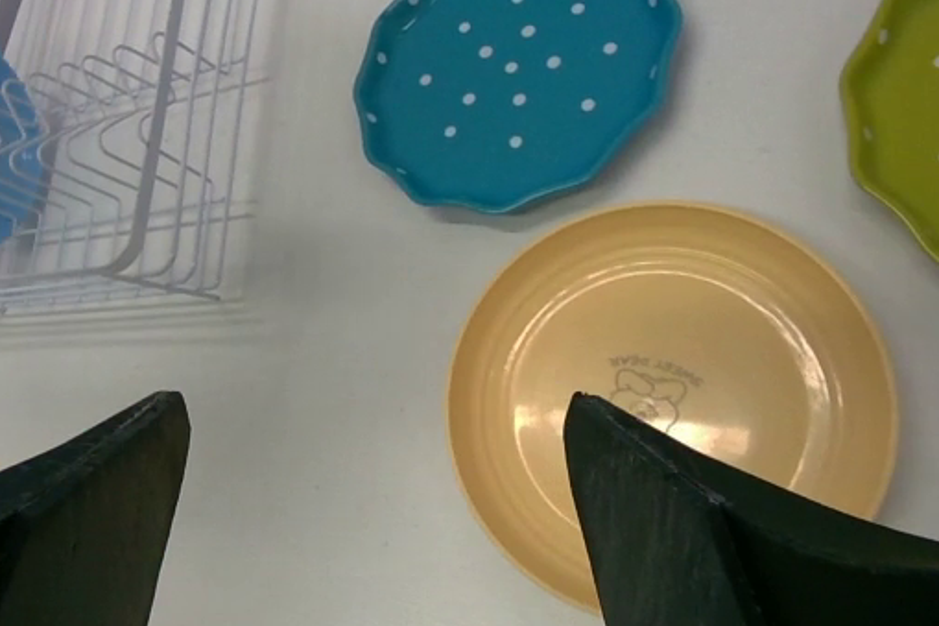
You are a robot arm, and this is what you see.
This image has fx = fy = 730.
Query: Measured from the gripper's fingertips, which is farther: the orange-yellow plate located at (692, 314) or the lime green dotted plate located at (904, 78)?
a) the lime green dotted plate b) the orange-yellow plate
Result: a
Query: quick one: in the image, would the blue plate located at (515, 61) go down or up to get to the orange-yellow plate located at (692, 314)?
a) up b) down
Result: b
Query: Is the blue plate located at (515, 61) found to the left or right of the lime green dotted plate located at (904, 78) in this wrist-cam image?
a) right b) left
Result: b
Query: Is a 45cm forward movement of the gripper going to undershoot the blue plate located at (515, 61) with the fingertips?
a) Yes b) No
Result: b
